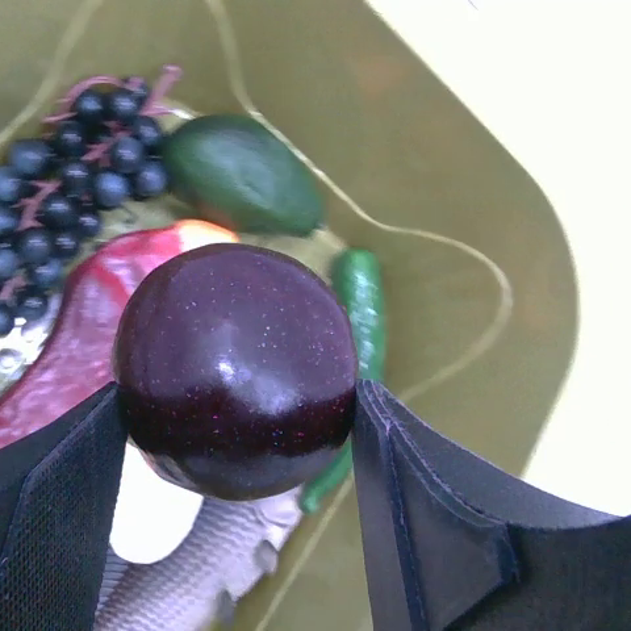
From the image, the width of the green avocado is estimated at 2.2 inches.
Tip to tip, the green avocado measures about 3.5 inches.
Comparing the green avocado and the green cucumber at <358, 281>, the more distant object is the green cucumber.
